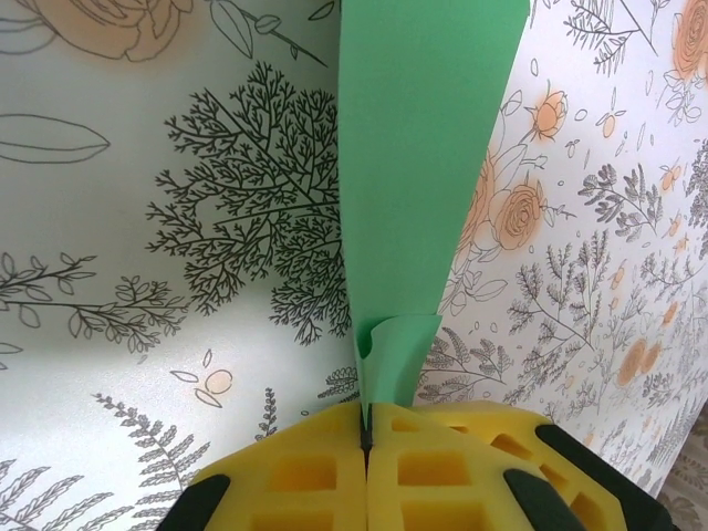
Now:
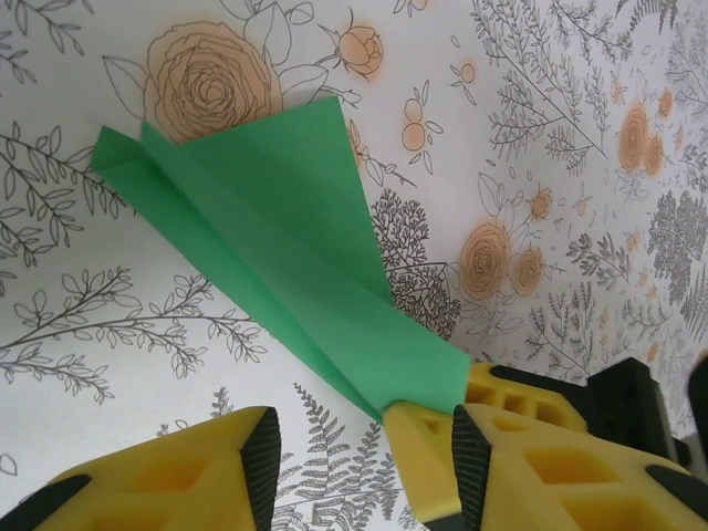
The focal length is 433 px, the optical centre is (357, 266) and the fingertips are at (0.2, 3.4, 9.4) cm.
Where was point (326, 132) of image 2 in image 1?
out of view
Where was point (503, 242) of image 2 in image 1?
[485, 171]
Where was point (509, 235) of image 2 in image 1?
[494, 160]
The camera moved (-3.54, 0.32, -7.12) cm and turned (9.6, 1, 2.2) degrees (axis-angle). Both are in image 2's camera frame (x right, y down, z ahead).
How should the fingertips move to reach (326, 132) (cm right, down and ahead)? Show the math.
Same point in image 1: out of view, so can't triangulate
Depth by eye ≈ 14.8 cm
Right of the camera = (x − centre x) × depth / focal length = (326 − 357) × 14.8 / 433 = -1.1 cm
Down from the camera = (y − centre y) × depth / focal length = (132 − 266) × 14.8 / 433 = -4.6 cm
Offset = (right, down, depth) − fingertips = (-1.1, -4.6, 14.8) − (0.2, 3.4, 9.4) = (-1.3, -8.0, 5.4) cm
Would closing now pinch that exact spot? no
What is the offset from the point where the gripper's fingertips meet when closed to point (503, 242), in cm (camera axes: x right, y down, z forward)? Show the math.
Same point in image 1: (485, 171)
Lens distortion: small
Corrected for the turn = (485, 171) rotated by (-9.6, -1, -2.2) degrees = (472, 241)
Disparity in x = 472 − 503 = -31 px
Pixels from centre = 472 − 357 = 115 px
Depth = (focal length × move right − pixels from centre × move ahead) / disparity = (433 × (-3.54) − 115 × (-7.12)) / (-31) = (-1532.82 − (-818.8)) / (-31) = -714.02 / (-31) = 23.0 cm
Right of the camera = (x − centre x) × depth / focal length = (503 − 357) × 23.0 / 433 = 7.8 cm
Down from the camera = (y − centre y) × depth / focal length = (242 − 266) × 23.0 / 433 = -1.3 cm
Offset = (right, down, depth) − fingertips = (7.8, -1.3, 23.0) − (0.2, 3.4, 9.4) = (7.6, -4.7, 13.6) cm
Would closing now pinch that exact spot? no
